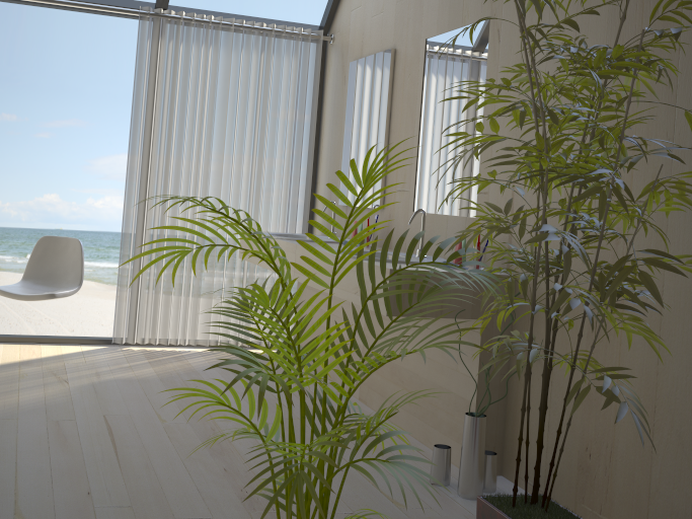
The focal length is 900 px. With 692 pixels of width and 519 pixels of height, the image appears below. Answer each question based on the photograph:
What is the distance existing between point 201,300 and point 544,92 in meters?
3.68

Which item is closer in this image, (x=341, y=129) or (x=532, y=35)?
(x=532, y=35)

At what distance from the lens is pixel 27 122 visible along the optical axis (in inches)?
585

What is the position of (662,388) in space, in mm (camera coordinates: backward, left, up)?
(-2745, -934, -378)

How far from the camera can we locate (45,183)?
15050mm

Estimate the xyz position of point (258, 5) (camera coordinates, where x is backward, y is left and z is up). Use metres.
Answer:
(-15.49, 1.54, 4.48)

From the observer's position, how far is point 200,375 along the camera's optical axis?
16.2 ft

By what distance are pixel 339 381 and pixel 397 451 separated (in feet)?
3.87

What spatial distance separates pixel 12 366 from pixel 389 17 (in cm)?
276

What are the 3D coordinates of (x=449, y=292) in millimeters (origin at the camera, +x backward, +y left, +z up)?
(-3443, -390, -122)

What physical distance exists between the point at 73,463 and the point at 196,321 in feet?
7.87

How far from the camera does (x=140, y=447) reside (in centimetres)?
352

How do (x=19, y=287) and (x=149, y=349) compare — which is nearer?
(x=19, y=287)

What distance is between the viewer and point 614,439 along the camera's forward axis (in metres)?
2.95

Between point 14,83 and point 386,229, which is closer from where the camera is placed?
point 386,229

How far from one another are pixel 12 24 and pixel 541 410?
566 inches

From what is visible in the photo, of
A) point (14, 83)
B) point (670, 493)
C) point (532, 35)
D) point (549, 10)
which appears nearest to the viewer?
point (532, 35)

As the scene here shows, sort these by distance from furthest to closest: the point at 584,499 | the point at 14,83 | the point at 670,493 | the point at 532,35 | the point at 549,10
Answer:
the point at 14,83, the point at 549,10, the point at 584,499, the point at 670,493, the point at 532,35

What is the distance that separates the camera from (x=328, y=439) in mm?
2087

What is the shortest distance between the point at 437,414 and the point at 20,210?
12691 millimetres

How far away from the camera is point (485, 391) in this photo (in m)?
3.26

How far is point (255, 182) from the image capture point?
18.8ft

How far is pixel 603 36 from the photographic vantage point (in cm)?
305
